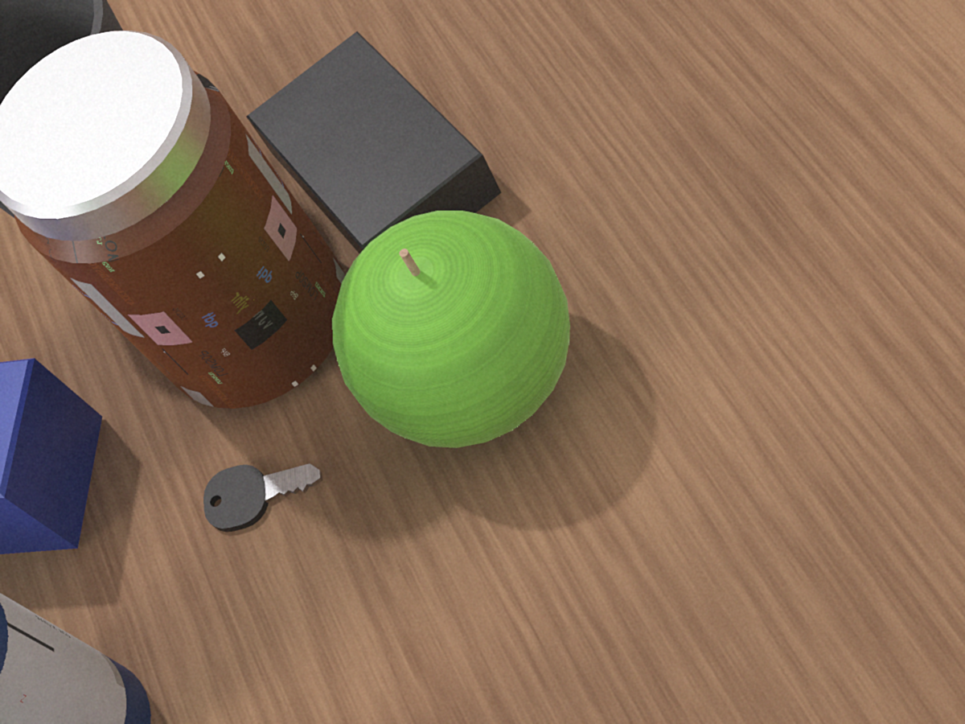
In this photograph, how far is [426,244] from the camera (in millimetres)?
401

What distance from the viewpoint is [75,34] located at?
1.583ft

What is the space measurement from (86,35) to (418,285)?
6.68 inches

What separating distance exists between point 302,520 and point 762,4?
0.23m

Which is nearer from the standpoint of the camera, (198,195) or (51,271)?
(198,195)

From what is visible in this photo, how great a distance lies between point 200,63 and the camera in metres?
0.55

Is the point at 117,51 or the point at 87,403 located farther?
the point at 87,403

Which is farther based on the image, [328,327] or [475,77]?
[475,77]

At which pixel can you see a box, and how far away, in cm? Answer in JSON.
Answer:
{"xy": [370, 145], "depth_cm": 47.8}

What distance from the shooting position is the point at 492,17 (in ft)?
1.71

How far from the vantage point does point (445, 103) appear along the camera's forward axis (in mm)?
508

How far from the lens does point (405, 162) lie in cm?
47.0

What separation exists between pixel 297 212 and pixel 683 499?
0.14 metres

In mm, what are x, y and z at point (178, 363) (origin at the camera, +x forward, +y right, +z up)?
(440, -93, 0)

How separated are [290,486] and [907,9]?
25.2 centimetres

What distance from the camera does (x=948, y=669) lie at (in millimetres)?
368

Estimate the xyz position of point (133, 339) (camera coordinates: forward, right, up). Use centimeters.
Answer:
(43.5, -10.5, 0.7)

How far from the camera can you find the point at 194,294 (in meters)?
0.41
